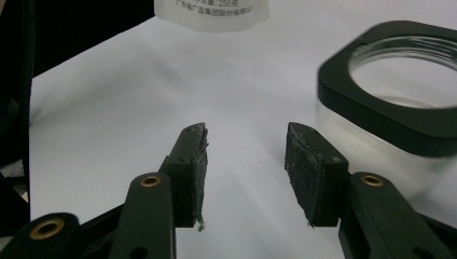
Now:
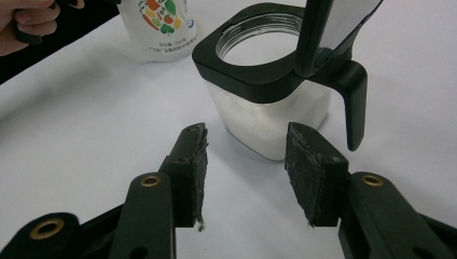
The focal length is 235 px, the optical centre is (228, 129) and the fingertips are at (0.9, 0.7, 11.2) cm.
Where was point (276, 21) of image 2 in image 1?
[421, 45]
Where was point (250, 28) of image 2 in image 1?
[383, 50]
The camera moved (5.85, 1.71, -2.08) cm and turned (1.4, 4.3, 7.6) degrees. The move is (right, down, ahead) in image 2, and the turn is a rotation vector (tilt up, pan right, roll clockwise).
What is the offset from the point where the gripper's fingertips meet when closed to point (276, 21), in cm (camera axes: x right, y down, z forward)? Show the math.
Match in image 1: (421, 45)
Lens distortion: small
With the camera's turn undone = (421, 45) rotated by (-1.4, -4.3, -7.6) degrees = (380, 34)
Parallax in x = 380 − 276 = 104 px
Pixels from centre = 380 − 228 = 152 px
Depth = (focal length × move right − pixels from centre × move ahead) / parallax = (235 × 5.85 − 152 × (-2.08)) / 104 = (1374.75 − (-316.16)) / 104 = 1690.91 / 104 = 16.3 cm
Right of the camera = (x − centre x) × depth / focal length = (276 − 228) × 16.3 / 235 = 3.3 cm
Down from the camera = (y − centre y) × depth / focal length = (21 − 129) × 16.3 / 235 = -7.5 cm
From the fingertips = (right, down, depth) − fingertips = (3.3, -7.5, 16.3) − (0.9, 0.7, 11.2) = (2.4, -8.2, 5.1) cm
Between the fingers? no
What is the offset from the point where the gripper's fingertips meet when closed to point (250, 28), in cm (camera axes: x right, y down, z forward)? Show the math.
Match in image 1: (383, 50)
Lens distortion: small
With the camera's turn undone = (383, 50) rotated by (-1.4, -4.3, -7.6) degrees = (347, 42)
Parallax in x = 347 − 250 = 97 px
Pixels from centre = 347 − 228 = 119 px
Depth = (focal length × move right − pixels from centre × move ahead) / parallax = (235 × 5.85 − 119 × (-2.08)) / 97 = (1374.75 − (-247.52)) / 97 = 1622.27 / 97 = 16.7 cm
Right of the camera = (x − centre x) × depth / focal length = (250 − 228) × 16.7 / 235 = 1.6 cm
Down from the camera = (y − centre y) × depth / focal length = (28 − 129) × 16.7 / 235 = -7.2 cm
From the fingertips = (right, down, depth) − fingertips = (1.6, -7.2, 16.7) − (0.9, 0.7, 11.2) = (0.7, -7.9, 5.5) cm
Between the fingers? no
